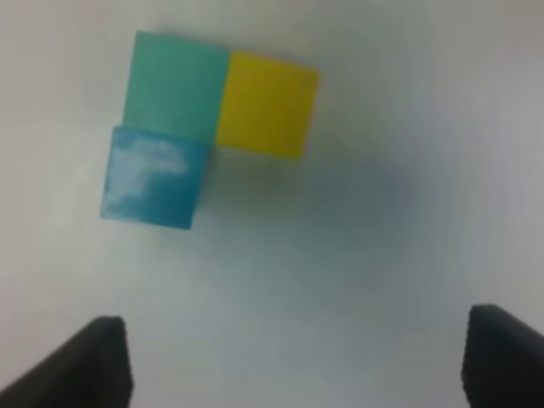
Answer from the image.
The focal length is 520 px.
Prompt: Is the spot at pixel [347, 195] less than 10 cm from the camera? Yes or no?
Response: no

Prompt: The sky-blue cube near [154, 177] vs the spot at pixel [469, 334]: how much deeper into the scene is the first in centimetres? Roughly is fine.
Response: 12 cm

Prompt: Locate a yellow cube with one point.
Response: [268, 104]

